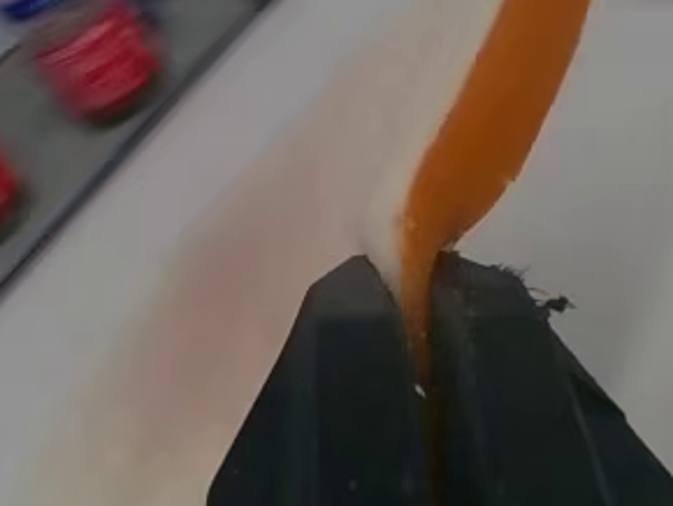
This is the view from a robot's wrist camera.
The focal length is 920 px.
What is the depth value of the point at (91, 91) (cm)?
44.7 centimeters.
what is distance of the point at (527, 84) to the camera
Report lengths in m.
0.097 meters.
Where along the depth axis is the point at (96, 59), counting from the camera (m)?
0.434 meters.
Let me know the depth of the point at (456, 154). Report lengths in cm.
9.3 centimeters.
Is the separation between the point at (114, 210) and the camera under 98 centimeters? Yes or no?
Yes.
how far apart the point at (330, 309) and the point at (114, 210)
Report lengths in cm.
34.6 centimeters.
